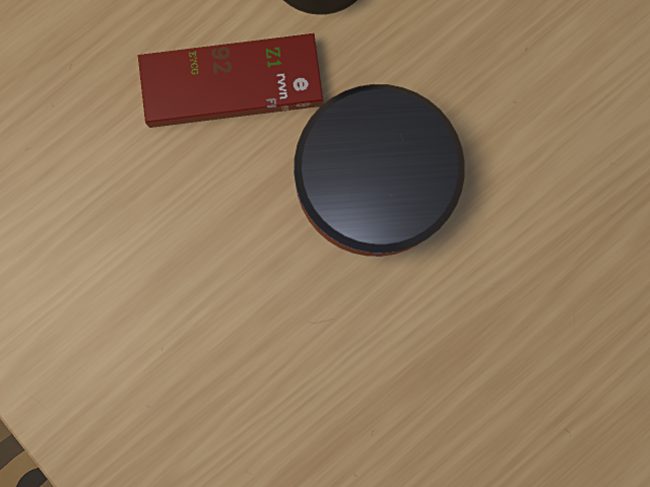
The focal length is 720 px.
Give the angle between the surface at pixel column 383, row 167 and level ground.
Approximately 0°
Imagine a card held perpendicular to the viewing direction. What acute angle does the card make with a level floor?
Approximately 5°
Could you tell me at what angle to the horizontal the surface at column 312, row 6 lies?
Approximately 90°
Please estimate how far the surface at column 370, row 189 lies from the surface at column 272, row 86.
Approximately 8 centimeters
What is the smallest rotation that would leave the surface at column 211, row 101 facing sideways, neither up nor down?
Approximately 90°
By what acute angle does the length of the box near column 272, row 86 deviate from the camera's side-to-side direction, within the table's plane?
Approximately 7°
